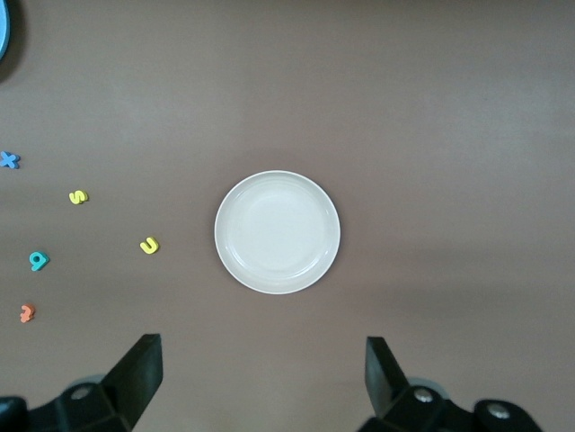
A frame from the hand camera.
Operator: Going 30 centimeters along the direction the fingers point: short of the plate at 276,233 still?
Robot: Yes.
